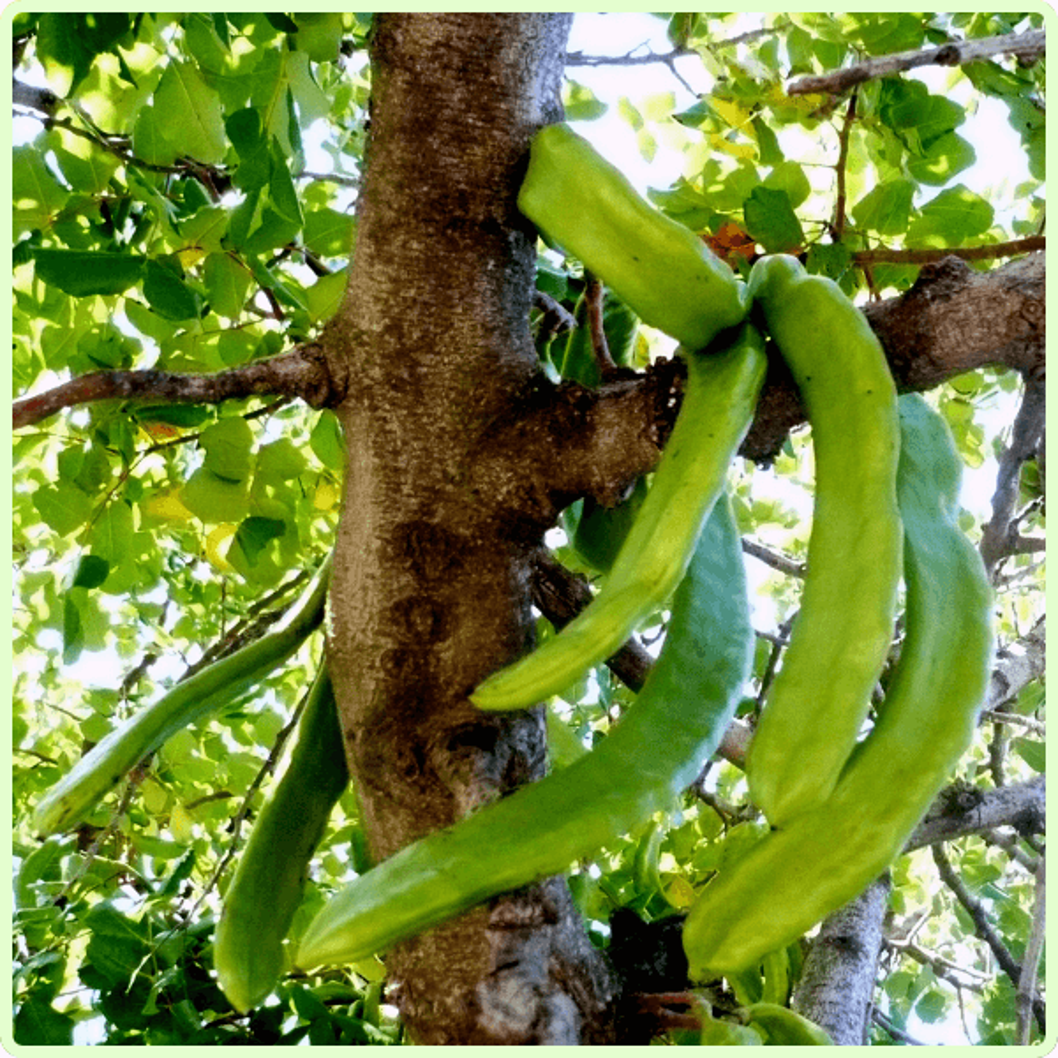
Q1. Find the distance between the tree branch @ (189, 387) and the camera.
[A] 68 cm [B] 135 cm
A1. A

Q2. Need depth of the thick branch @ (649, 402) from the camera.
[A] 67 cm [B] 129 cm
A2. A

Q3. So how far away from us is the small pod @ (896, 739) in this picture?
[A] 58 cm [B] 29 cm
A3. A

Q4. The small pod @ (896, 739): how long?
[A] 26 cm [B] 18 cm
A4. B

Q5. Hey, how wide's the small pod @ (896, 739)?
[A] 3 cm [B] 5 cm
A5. A

